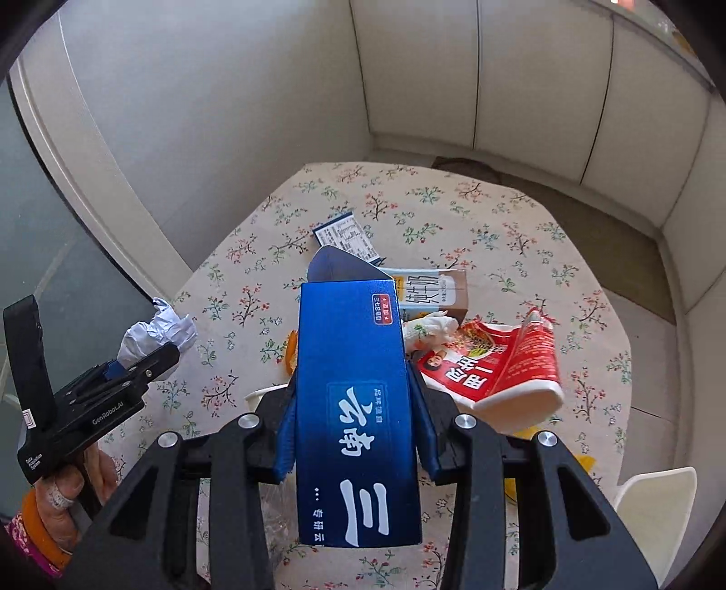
> How far does pixel (306, 297) lie from the point of view of this shot in cm? Leave out the unit.
11.3
> Relative to pixel (461, 466), how far back does pixel (340, 412) sit in cm? Leave out the unit.
2.6
> Which lies at the greater depth: pixel (515, 382) or pixel (406, 262)?
pixel (406, 262)
> What's the depth of pixel (322, 385) in this frame in cm? Leave out the unit.
9.3
> How far does pixel (361, 69) lie from the point of view of this shot in cm? Leave out the unit.
71.9
